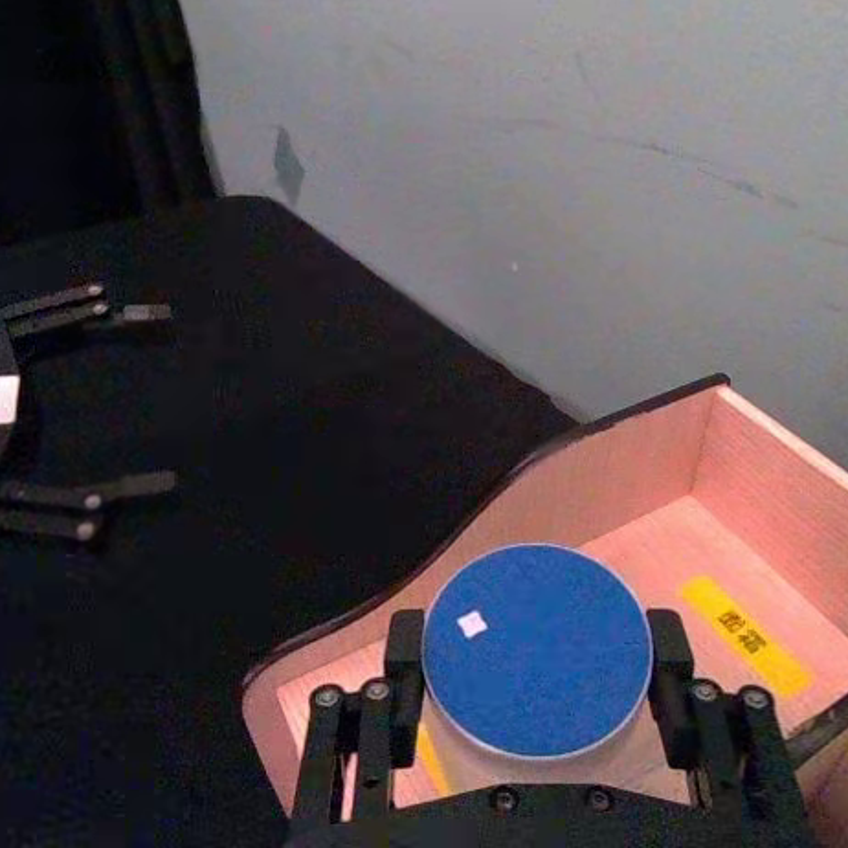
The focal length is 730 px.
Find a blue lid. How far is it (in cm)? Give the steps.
Pixel: (536, 654)
Endpoints: (425, 660), (650, 642)
Size in pixels = √((650 − 425)² + (660 − 642)²) = 226 px
Physical size ≈ 4.6 cm
Distance = focal length × physical size / size in pixels = 730 × 4.6 / 226 = 14.9 cm
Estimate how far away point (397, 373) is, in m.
0.503
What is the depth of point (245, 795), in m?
0.279
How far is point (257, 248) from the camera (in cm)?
65.3
